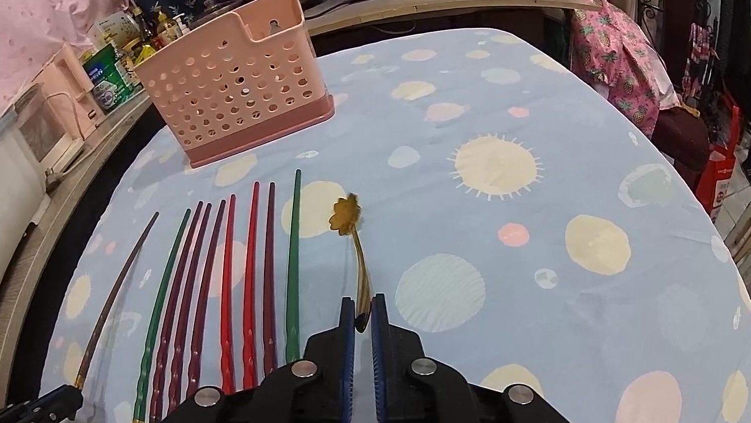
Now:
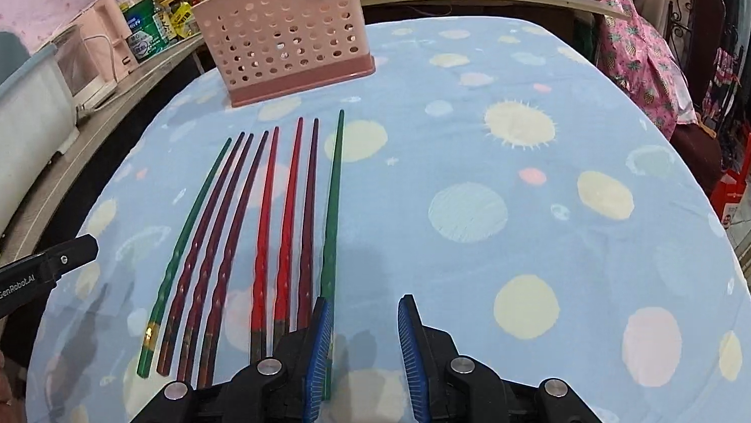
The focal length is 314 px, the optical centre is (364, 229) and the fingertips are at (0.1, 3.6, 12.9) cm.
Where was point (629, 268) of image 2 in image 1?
[626, 334]
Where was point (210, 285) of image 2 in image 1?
[182, 388]
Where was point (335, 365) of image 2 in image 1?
out of view
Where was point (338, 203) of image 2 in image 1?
[298, 291]
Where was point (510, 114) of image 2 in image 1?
[484, 153]
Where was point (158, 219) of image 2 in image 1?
[129, 303]
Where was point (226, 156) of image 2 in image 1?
[185, 231]
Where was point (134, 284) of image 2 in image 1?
[113, 377]
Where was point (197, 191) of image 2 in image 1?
[161, 272]
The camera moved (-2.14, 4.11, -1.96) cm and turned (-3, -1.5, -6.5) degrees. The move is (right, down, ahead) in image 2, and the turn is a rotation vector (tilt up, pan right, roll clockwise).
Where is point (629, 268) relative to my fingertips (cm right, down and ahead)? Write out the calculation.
In image 1: (626, 334)
Lens distortion: too large to triangulate
Depth ≈ 13.3 cm
Right of the camera ≈ 15.5 cm
Down from the camera ≈ 2.3 cm
Offset = (right, down, depth) − fingertips = (15.5, 2.3, 13.3) − (0.1, 3.6, 12.9) = (15.4, -1.3, 0.4) cm
Is that point where the fingertips would close? no
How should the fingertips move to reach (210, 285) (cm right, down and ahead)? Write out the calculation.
In image 1: (182, 388)
Lens distortion: too large to triangulate
Depth ≈ 18.8 cm
Right of the camera ≈ -10.2 cm
Down from the camera ≈ 3.7 cm
Offset = (right, down, depth) − fingertips = (-10.2, 3.7, 18.8) − (0.1, 3.6, 12.9) = (-10.3, 0.1, 5.9) cm
Is that point where the fingertips would close? no
